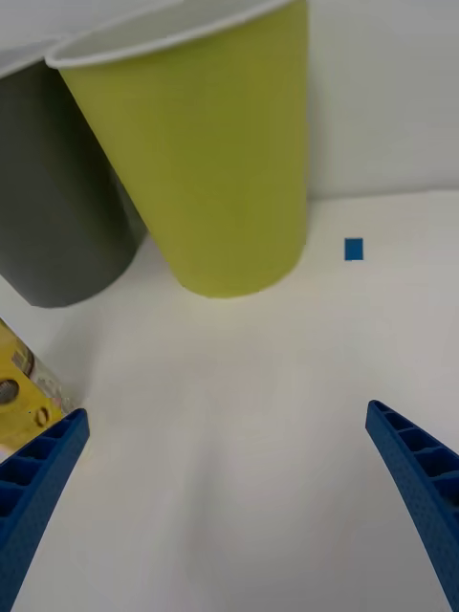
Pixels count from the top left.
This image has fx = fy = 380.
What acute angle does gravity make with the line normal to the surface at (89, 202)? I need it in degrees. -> About 85 degrees
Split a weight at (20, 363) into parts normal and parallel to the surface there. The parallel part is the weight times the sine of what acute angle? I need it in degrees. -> About 89 degrees
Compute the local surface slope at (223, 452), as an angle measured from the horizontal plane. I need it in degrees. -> About 0 degrees
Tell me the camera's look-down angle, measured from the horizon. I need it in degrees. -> About 44 degrees
